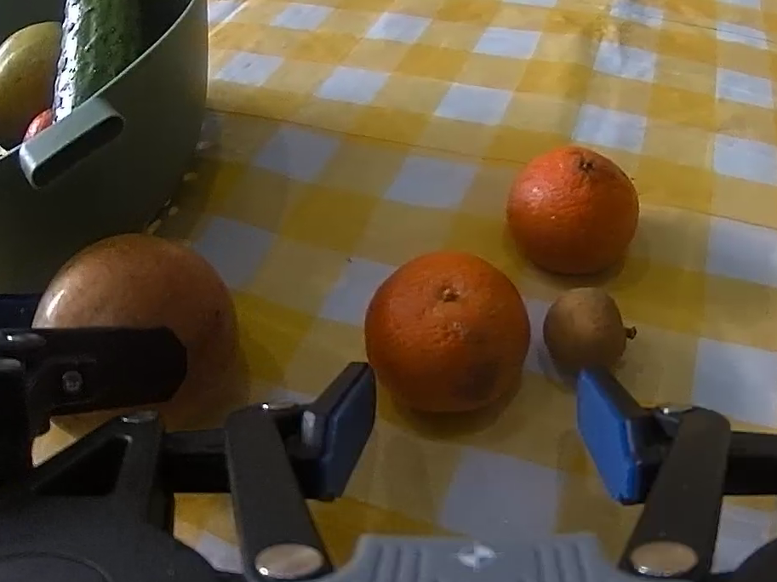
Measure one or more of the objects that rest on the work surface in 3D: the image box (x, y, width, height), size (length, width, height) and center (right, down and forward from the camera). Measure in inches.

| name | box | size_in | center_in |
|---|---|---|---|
| orange fruit | [364, 252, 167, 161] | [1.7, 1.5, 1.4] | [0.7, 0.7, 7.1] |
| small brown fruit | [543, 288, 93, 86] | [0.9, 0.9, 0.9] | [2.3, 0.6, 7.2] |
| orange fruit | [506, 146, 133, 129] | [1.6, 1.2, 1.4] | [2.4, -0.9, 8.1] |

